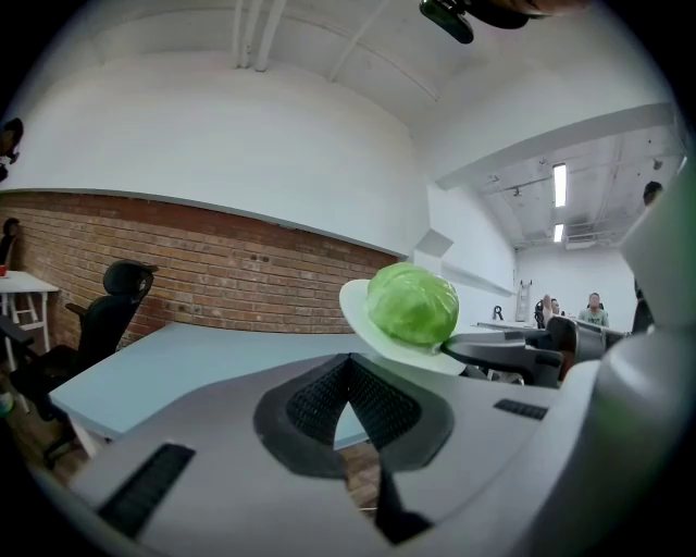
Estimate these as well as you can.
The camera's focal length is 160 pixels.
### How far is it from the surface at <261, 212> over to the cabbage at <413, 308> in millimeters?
roughly 900 mm

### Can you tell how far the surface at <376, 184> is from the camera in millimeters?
The depth is 1163 mm.

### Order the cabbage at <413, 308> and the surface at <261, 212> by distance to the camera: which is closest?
The cabbage at <413, 308>, I think.

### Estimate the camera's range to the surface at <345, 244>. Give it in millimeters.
Around 1170 mm.

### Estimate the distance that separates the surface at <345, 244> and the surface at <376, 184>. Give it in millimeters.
That's roughly 539 mm.

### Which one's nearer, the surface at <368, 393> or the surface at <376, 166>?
The surface at <368, 393>, I think.

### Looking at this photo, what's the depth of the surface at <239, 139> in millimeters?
Around 695 mm.

